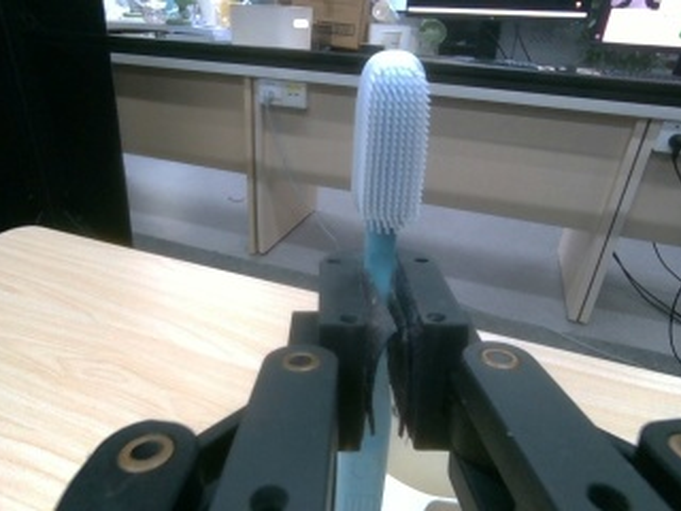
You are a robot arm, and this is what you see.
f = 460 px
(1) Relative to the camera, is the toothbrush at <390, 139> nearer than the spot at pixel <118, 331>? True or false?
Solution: true
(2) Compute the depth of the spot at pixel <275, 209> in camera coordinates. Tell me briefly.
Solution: Roughly 1.74 metres from the viewpoint.
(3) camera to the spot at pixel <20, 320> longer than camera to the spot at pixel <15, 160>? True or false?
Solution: false
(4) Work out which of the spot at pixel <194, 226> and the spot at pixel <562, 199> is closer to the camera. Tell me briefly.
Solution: The spot at pixel <562, 199> is the nearer one.
